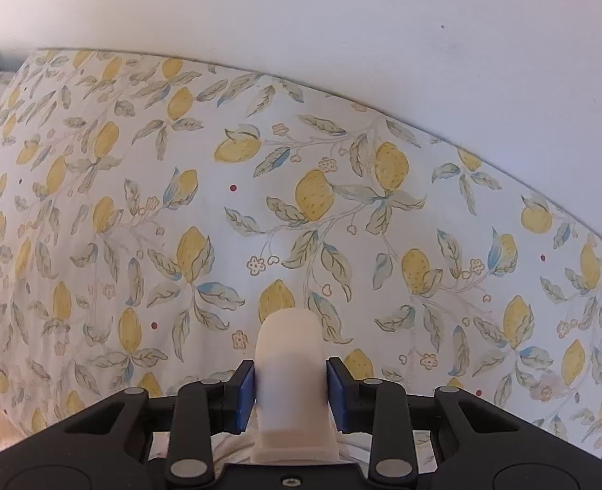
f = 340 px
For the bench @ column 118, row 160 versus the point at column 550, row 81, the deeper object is the bench @ column 118, row 160.
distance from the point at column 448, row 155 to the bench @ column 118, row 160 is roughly 334 millimetres
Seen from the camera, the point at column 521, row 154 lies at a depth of 267 millimetres.
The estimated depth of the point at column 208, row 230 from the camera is 302 millimetres.
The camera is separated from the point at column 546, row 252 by 281 millimetres.
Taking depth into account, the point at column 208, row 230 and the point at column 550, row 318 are 334 millimetres apart.
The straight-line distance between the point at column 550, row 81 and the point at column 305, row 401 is 257 millimetres.
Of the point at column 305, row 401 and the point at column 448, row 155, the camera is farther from the point at column 448, row 155.
